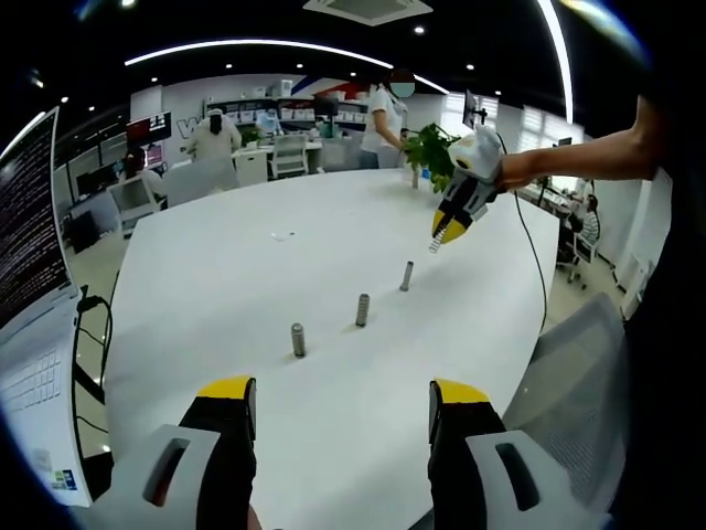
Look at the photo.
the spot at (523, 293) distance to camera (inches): 17
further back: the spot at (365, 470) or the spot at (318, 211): spot at (318, 211)
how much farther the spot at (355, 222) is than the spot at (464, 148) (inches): 16
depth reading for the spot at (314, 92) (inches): 182
